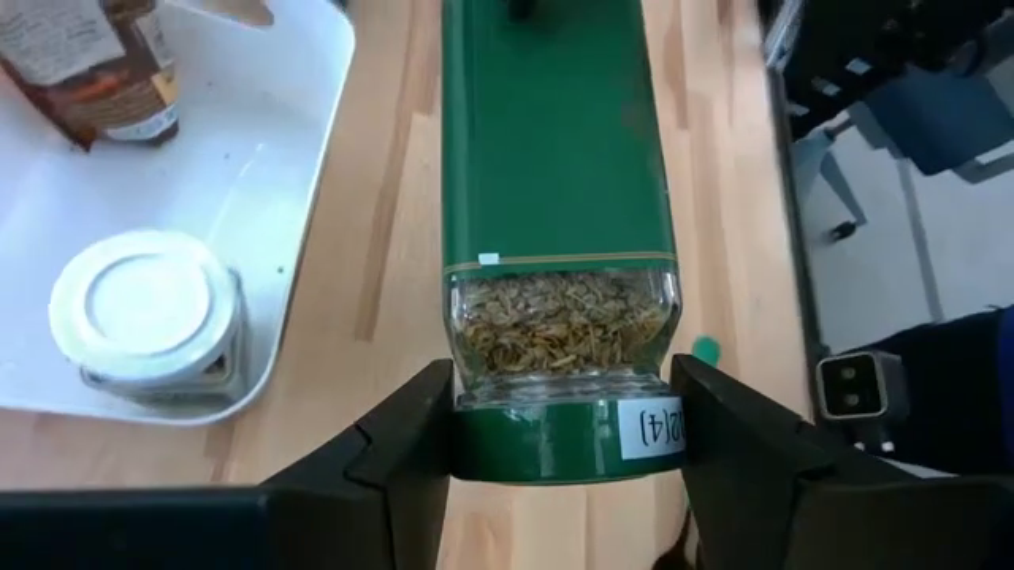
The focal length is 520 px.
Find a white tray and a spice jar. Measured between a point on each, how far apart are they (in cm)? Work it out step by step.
White tray: pixel (301, 189), depth ~ 28.3 cm
Spice jar: pixel (553, 189), depth ~ 9.1 cm
Difference across the image ~ 12.9 cm
Depth difference = 28.3 - 9.1 = 19.2 cm
Distance = sqrt(difference across the image**2 + depth difference**2) = sqrt(12.9**2 + 19.2**2) = 23.1 cm
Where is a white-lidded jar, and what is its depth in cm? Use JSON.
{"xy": [143, 317], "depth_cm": 14.3}
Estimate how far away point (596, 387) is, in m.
0.085
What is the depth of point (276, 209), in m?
0.275
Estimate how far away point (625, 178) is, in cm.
9.2
